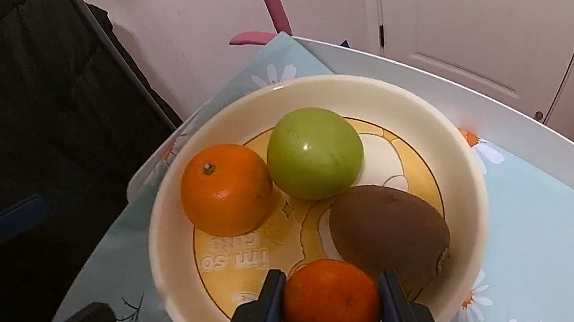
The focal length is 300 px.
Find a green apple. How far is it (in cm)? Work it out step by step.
Location: (314, 150)
Endpoints: (267, 153), (363, 153)
Apparent size = 363 - 267 = 96 px
Physical size ≈ 5.3 cm
Depth = focal length × physical size / apparent size = 300 × 5.3 / 96 = 16.6 cm
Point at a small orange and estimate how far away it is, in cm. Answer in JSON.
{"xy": [224, 185], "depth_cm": 15.3}
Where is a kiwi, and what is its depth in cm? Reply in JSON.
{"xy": [381, 229], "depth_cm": 13.6}
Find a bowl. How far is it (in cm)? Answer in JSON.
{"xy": [414, 150], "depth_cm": 19.3}
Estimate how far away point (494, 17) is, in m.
0.745
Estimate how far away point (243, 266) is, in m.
0.174
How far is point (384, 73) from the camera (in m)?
0.210
